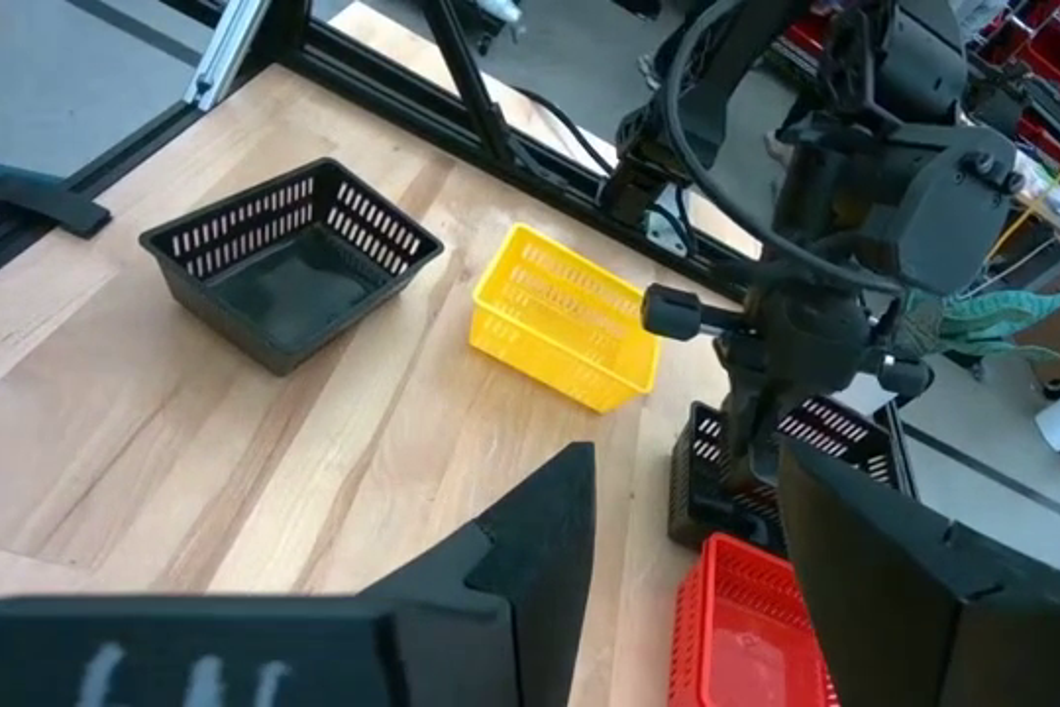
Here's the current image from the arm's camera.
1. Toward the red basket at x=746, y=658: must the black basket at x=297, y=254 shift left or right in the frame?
right
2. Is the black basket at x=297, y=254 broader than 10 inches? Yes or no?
no
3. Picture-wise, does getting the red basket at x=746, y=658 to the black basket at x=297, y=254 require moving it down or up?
up
